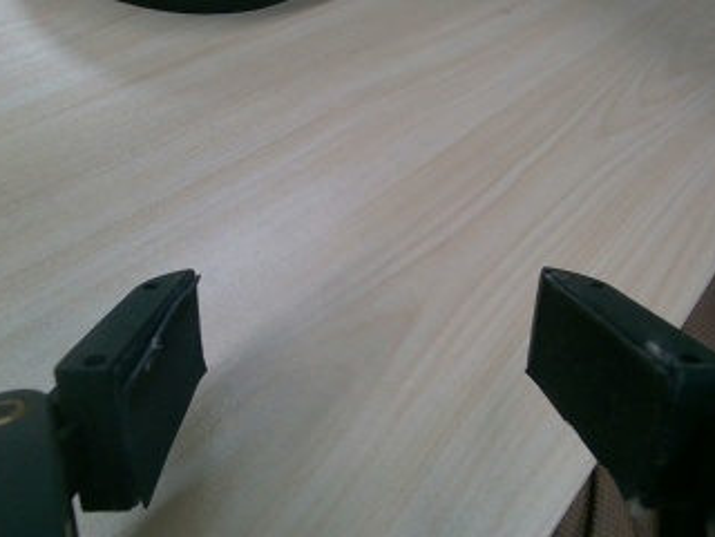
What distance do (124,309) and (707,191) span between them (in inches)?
9.96

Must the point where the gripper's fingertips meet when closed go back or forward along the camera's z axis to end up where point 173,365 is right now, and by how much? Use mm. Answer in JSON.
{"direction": "back", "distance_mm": 33}

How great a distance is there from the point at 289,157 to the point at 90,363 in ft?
0.381

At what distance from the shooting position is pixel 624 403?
0.076 m

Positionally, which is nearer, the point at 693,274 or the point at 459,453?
the point at 459,453

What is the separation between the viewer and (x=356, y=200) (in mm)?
168

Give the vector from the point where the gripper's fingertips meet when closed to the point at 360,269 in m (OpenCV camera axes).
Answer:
(0.000, -0.007, 0.042)

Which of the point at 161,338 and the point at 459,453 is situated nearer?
the point at 161,338

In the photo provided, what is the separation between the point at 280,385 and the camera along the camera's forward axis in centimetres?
13.2

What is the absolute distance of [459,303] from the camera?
16.2cm

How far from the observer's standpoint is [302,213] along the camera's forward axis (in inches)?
6.26

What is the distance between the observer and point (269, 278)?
5.72 inches

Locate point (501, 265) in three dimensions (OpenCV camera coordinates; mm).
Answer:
(50, -1, 175)

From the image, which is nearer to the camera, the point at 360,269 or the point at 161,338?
the point at 161,338

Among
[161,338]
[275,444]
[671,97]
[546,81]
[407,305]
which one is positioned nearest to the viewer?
[161,338]

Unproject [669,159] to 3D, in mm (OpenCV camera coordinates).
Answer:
(143, -50, 234)

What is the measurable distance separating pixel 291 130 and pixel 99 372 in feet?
0.421

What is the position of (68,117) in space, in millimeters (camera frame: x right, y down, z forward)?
(-92, -48, 147)

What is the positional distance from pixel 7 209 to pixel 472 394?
5.72 inches

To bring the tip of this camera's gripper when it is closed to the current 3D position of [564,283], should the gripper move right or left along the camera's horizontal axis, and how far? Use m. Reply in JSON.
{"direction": "right", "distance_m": 0.037}

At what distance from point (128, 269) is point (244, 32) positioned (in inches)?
4.31

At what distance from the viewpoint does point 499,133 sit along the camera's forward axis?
0.677ft

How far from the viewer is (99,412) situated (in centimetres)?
6.3

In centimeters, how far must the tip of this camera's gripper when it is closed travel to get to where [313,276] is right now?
3.9

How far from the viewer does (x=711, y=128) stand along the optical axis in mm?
257

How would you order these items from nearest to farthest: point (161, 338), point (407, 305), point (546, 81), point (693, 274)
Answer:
point (161, 338), point (407, 305), point (693, 274), point (546, 81)

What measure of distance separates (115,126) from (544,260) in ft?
0.510
